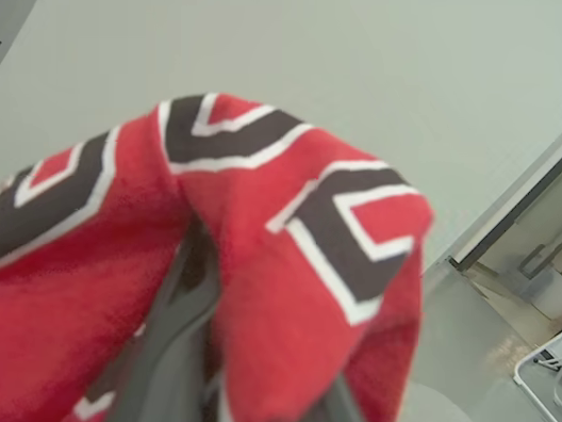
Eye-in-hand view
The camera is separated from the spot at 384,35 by 0.76 m.
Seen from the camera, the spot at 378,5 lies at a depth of 0.73 m.
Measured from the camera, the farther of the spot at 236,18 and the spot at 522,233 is the spot at 522,233.
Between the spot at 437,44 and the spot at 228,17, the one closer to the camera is the spot at 228,17.
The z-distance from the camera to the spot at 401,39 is 0.78 m.
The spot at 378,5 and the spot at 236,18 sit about 0.20 m from each other.
